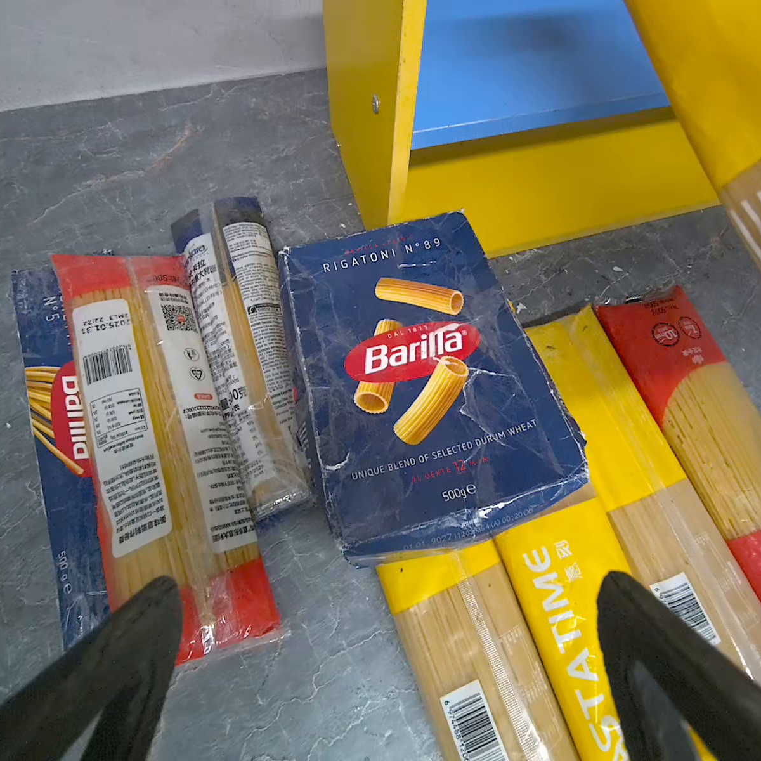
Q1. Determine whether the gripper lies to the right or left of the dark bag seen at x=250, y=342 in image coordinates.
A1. right

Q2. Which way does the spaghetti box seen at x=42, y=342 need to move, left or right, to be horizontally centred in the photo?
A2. right

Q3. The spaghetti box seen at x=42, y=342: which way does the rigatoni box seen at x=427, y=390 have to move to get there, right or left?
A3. left

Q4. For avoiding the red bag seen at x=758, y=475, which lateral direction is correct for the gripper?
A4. left

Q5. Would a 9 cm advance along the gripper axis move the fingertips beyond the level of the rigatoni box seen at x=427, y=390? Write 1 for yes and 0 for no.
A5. 0

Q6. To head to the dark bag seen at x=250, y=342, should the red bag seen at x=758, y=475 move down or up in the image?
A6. up

